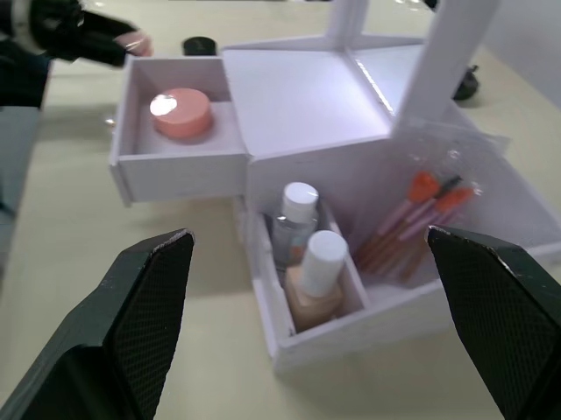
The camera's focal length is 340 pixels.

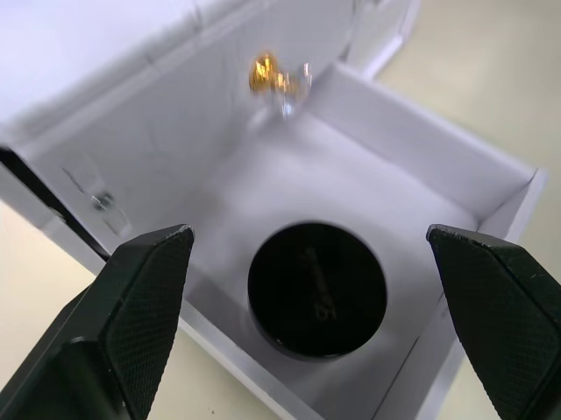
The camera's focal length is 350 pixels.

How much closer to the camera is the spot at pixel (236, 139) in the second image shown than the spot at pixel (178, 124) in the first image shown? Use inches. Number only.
6.6
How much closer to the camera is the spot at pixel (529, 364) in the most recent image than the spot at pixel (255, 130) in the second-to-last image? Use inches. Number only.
7.9
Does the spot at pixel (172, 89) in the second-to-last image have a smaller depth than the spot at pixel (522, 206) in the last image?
no
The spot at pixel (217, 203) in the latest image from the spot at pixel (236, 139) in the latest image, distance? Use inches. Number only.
2.0
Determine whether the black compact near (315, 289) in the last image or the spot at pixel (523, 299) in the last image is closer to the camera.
spot at pixel (523, 299) in the last image
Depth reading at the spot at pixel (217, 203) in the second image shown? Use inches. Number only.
6.9
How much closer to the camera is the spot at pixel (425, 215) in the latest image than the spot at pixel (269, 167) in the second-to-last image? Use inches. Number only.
2.3
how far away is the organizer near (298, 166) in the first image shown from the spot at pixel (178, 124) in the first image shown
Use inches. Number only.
4.8
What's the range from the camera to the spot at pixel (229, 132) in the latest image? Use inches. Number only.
4.9
